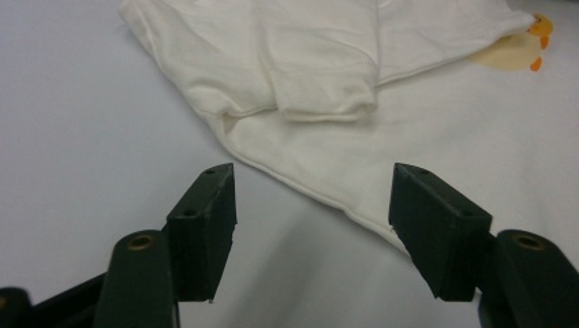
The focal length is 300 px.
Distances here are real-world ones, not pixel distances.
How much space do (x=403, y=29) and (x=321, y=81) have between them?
9.6 cm

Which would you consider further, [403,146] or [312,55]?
[312,55]

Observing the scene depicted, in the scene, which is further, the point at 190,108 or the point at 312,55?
the point at 312,55

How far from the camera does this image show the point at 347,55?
0.217m

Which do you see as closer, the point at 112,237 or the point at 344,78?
the point at 112,237

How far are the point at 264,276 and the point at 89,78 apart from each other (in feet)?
0.615

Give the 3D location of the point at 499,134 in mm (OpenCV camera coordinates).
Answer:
(127, -18, 178)

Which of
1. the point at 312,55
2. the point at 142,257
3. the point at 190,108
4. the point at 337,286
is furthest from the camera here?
the point at 312,55

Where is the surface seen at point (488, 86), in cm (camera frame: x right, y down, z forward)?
(13.6, -5.3, 20.1)

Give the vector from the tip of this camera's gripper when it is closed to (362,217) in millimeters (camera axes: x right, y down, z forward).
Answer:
(26, 19, 31)

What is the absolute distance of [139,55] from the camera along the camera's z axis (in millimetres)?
224

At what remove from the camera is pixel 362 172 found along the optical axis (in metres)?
0.163

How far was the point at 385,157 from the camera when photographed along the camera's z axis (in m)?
0.169

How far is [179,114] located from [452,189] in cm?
16.4

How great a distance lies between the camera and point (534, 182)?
0.161 m

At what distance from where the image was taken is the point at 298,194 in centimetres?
15.9

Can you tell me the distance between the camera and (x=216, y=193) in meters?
0.080

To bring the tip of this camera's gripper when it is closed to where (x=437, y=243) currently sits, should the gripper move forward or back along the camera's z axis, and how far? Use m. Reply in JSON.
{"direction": "back", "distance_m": 0.037}

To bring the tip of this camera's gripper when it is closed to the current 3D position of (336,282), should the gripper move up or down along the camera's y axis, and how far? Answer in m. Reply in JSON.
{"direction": "down", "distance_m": 0.046}

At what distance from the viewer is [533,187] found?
0.521 feet

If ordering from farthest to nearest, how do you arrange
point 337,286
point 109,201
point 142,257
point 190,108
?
1. point 190,108
2. point 109,201
3. point 337,286
4. point 142,257

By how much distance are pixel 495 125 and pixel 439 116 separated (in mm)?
34

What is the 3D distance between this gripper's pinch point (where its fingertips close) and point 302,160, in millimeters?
55

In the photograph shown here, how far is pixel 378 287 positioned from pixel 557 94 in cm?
18.5

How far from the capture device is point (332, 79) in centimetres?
20.0

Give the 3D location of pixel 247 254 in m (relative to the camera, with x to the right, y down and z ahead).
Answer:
(-0.020, 0.043, 0.141)

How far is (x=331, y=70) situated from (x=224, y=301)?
0.158 m
